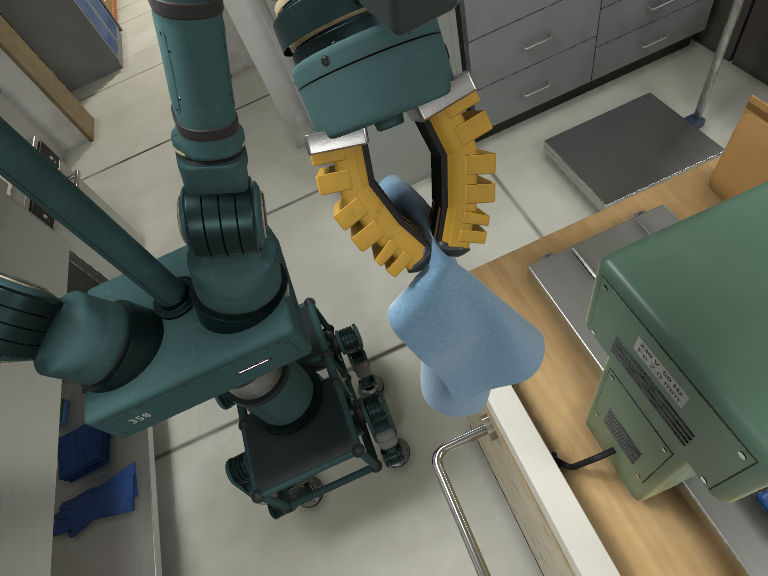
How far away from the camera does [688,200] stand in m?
0.844

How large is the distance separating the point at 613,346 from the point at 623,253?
3.88 inches

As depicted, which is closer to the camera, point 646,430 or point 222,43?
point 646,430

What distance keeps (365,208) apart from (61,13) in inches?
164.45

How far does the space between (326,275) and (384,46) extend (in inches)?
75.55

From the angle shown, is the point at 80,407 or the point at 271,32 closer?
the point at 271,32

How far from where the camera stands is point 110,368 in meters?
0.774

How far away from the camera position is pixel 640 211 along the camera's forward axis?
2.798ft

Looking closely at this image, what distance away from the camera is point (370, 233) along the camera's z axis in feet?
0.753

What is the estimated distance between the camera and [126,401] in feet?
2.558

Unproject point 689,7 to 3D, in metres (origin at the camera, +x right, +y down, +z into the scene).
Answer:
(1.311, -1.203, 2.047)

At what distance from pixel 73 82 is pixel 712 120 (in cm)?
414.5

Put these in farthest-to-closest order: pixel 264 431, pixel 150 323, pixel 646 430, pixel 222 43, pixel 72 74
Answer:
1. pixel 72 74
2. pixel 264 431
3. pixel 150 323
4. pixel 222 43
5. pixel 646 430

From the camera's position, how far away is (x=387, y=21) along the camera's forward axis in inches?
5.51

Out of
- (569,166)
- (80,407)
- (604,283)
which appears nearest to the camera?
(604,283)

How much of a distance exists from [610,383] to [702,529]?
0.259 meters

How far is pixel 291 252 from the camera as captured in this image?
2.212 metres

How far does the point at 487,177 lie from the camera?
2.166m

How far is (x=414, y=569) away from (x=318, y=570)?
302 millimetres

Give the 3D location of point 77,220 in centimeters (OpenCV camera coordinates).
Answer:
(-42.3, -9.3, 65.8)

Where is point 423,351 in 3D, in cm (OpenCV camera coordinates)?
(2.2, 3.6, 26.8)

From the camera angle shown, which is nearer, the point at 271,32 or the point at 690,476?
the point at 690,476

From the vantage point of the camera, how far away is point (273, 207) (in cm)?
240.5
